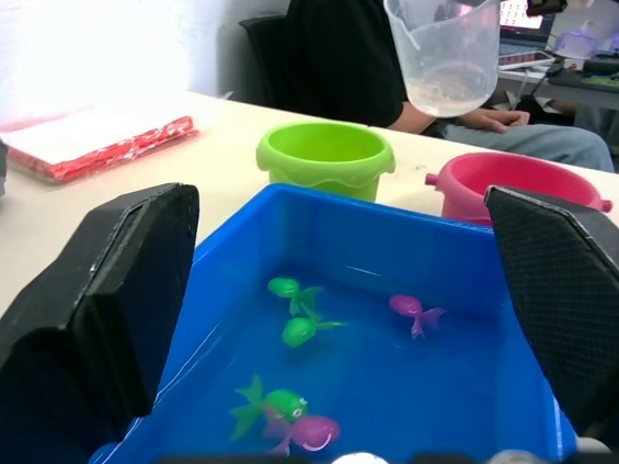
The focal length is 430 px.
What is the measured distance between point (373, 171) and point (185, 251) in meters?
0.275

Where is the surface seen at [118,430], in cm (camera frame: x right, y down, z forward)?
(-3.0, 3.2, 7.0)

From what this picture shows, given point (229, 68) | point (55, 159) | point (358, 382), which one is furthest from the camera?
point (229, 68)

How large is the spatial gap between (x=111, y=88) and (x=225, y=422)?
68.9cm

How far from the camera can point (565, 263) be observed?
69 millimetres

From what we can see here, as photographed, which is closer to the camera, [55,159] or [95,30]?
[55,159]

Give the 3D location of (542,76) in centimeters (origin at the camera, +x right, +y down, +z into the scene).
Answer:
(58.2, -38.8, 104.3)

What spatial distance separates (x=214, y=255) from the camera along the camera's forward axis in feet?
0.846

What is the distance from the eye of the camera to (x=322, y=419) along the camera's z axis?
0.232 meters

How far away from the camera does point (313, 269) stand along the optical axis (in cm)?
34.7

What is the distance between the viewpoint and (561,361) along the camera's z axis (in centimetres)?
7.1

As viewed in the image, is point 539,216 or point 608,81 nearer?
point 539,216

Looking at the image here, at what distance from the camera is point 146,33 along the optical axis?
0.774 m

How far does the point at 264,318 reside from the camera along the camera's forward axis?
0.308 metres

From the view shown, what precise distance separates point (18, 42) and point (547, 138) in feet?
3.253

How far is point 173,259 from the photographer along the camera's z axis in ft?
0.263

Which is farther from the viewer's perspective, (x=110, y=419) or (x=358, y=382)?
(x=358, y=382)

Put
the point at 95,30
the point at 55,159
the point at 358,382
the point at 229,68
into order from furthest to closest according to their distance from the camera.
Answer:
the point at 229,68
the point at 95,30
the point at 55,159
the point at 358,382

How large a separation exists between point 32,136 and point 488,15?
56.7cm

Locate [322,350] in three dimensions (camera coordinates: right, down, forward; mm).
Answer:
(8, 77, 285)

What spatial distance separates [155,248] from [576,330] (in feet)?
0.227

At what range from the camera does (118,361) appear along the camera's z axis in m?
0.064

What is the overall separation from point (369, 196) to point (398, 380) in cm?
15.6
